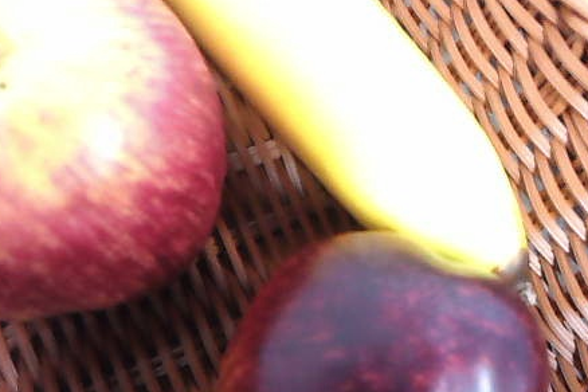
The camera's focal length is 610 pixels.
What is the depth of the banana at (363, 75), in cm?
13.9
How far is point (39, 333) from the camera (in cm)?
14.8
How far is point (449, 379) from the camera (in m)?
0.09
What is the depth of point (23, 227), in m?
0.10
